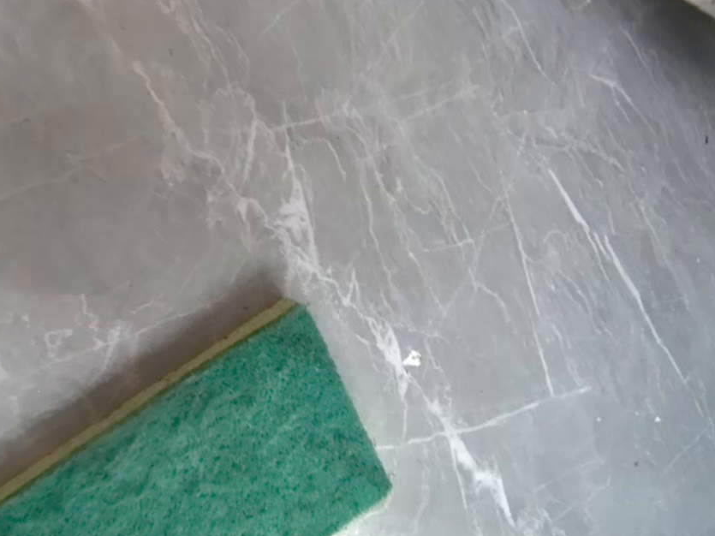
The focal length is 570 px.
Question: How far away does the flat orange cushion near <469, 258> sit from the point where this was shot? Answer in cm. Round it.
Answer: not in frame

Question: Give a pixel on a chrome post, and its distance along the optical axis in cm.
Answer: not in view

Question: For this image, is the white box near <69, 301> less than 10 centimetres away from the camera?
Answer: not in this picture

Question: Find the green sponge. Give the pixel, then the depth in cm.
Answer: <175, 510>, 16 centimetres

